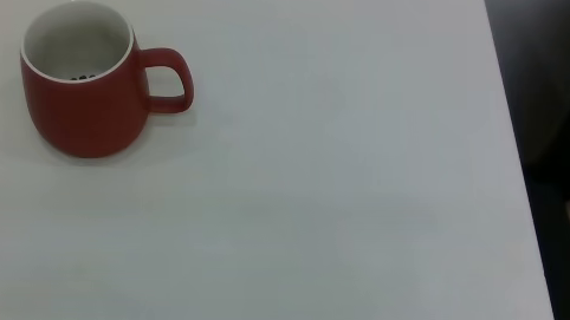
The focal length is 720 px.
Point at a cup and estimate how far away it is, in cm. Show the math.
Location: (90, 100)
Endpoints: (55, 7), (136, 135)
Size in pixels = sqrt((136 - 55)^2 + (135 - 7)^2) = 151 px
Real size ≈ 10.9 cm
Distance from the camera = focal length * real size / size in pixels = 720 * 10.9 / 151 = 52.0 cm
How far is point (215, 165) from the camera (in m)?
0.558
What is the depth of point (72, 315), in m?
0.497
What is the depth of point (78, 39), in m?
0.554
